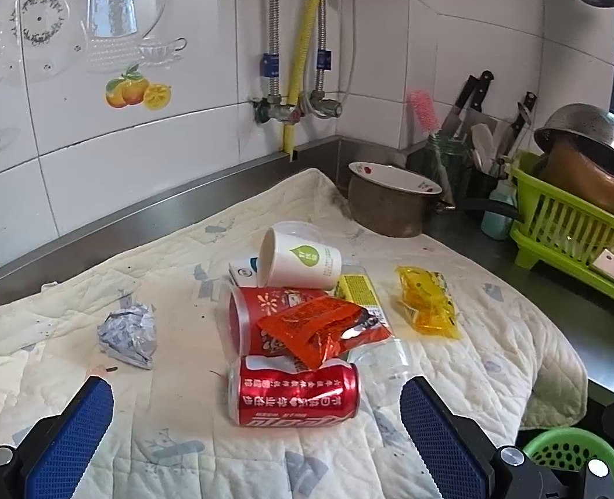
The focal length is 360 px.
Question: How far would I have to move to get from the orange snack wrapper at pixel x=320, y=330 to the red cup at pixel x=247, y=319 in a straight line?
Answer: 76 mm

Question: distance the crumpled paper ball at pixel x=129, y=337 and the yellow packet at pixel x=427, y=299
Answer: 352 mm

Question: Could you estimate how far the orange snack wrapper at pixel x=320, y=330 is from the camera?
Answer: 308 mm

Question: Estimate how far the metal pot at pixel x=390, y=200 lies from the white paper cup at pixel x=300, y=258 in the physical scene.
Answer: 289 mm

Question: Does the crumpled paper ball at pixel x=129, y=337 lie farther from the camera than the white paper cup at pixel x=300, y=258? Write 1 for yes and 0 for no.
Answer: 0

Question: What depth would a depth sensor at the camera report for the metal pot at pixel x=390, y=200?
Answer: 612 mm

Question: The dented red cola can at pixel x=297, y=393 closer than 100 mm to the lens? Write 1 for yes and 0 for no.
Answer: 0

